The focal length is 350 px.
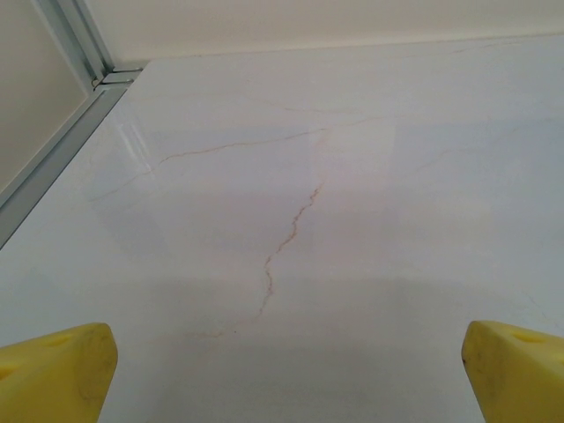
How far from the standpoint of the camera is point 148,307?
7.37 inches

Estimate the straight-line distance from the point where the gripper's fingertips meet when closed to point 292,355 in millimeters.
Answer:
76

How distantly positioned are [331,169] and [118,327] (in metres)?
0.166

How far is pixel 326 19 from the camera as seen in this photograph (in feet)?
1.309

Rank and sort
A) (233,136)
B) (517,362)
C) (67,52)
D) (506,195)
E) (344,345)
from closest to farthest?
(517,362) → (344,345) → (506,195) → (233,136) → (67,52)

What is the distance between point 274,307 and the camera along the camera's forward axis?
0.180 meters

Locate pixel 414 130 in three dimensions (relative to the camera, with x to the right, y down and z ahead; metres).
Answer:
(0.103, -0.062, 0.269)

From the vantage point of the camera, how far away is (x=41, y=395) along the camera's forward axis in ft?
0.225

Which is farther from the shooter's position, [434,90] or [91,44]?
[91,44]

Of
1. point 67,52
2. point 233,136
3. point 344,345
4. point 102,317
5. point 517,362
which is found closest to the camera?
point 517,362

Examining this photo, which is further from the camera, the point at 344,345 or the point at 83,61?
the point at 83,61

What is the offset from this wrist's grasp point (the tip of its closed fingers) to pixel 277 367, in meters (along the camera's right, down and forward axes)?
(-0.004, 0.037, 0.066)

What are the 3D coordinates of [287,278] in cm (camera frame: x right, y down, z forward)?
(0.3, 3.7, 19.1)

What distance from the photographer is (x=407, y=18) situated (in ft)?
1.277

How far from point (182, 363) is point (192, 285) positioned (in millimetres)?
43

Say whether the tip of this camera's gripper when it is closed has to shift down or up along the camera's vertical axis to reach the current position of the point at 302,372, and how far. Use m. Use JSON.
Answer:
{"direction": "down", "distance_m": 0.038}

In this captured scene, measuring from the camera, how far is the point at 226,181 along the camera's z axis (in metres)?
0.252

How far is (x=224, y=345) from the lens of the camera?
169mm

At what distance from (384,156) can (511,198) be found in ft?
0.278

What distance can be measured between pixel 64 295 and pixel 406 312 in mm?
189

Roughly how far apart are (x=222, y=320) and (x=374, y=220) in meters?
0.107

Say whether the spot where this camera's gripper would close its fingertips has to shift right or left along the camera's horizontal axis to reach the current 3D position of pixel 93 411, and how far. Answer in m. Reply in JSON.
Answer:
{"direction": "left", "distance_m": 0.049}

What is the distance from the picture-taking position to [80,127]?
366 millimetres

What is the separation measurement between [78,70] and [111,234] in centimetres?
32.2

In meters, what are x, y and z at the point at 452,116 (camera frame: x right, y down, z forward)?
(0.137, -0.076, 0.277)

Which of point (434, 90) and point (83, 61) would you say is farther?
point (83, 61)

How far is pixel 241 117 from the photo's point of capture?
12.11 inches
